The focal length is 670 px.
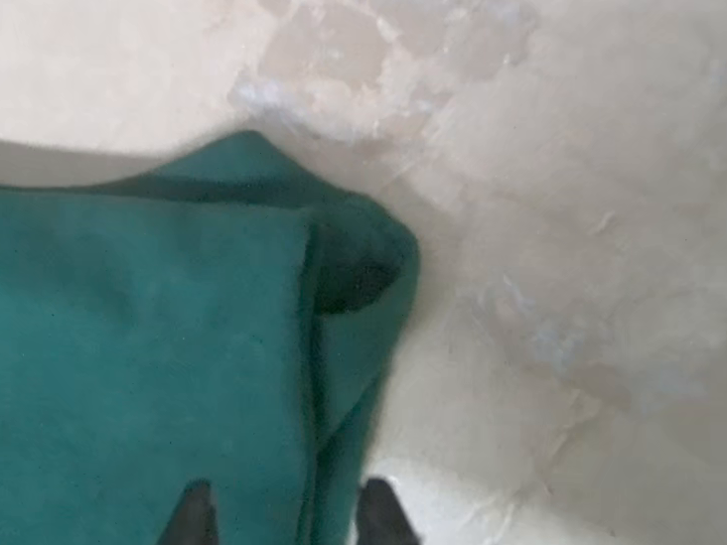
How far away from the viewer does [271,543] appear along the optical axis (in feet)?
0.476

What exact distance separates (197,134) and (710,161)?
109 mm

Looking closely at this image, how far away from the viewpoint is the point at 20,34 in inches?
6.60

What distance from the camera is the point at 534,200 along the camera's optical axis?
14.2 centimetres

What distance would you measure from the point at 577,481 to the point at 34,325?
117 millimetres

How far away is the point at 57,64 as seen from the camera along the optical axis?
165mm

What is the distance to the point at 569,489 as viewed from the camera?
0.466 ft

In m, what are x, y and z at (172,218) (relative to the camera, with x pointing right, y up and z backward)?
(-0.042, 0.011, -0.143)

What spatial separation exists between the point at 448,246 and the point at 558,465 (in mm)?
44

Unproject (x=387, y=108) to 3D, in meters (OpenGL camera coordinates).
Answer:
(0.005, 0.035, -0.147)

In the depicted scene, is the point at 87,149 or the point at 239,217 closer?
the point at 239,217

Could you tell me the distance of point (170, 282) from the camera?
0.143 m

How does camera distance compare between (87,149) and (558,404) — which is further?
(87,149)

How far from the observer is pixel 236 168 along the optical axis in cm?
15.2

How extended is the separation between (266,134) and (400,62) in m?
0.035

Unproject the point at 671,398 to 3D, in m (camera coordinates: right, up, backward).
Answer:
(0.056, -0.020, -0.138)

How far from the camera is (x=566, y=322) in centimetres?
14.1

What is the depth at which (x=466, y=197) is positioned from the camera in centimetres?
14.4

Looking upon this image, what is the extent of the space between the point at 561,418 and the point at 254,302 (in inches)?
2.51

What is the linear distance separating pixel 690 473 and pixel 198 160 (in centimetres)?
11.5

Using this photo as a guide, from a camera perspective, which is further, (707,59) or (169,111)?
(169,111)
